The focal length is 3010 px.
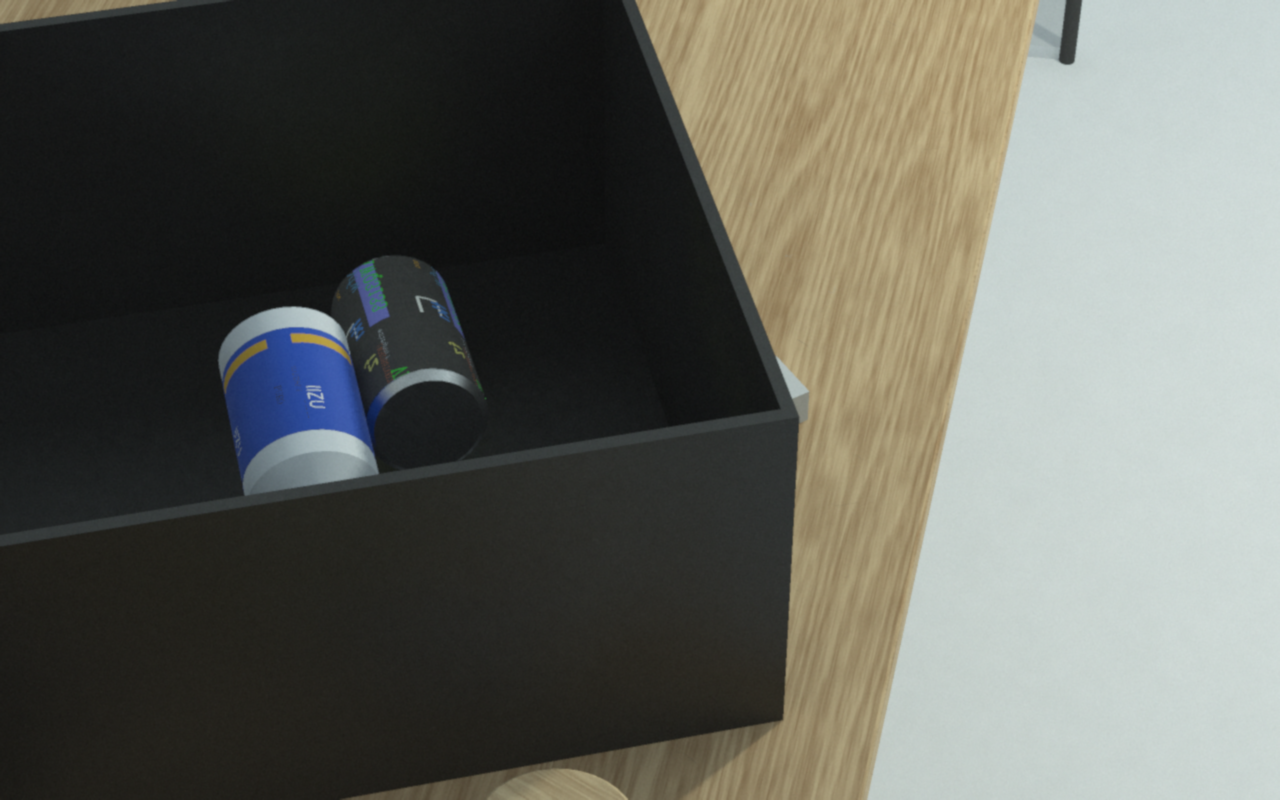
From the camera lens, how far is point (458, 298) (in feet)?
5.959

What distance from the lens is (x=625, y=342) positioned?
1.788 metres

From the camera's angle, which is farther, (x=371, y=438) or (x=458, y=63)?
(x=458, y=63)

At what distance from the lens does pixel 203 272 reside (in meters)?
1.796

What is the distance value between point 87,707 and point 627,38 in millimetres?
488

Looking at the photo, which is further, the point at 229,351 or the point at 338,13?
the point at 338,13

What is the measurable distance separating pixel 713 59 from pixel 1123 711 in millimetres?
868

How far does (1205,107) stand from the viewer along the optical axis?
3.219m

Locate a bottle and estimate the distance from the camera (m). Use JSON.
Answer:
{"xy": [294, 402], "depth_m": 1.539}

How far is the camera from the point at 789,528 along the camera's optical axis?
1.480 meters

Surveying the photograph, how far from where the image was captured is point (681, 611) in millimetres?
1503

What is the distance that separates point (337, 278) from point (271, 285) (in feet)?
0.131

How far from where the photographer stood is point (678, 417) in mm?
1701

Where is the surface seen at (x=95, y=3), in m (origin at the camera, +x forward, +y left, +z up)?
(2.039, 0.368, 0.268)

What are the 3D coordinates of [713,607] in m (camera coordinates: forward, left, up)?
(1.506, -0.037, -0.104)

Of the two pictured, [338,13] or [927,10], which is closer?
[338,13]

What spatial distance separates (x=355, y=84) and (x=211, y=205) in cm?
11.6

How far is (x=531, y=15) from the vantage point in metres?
1.724
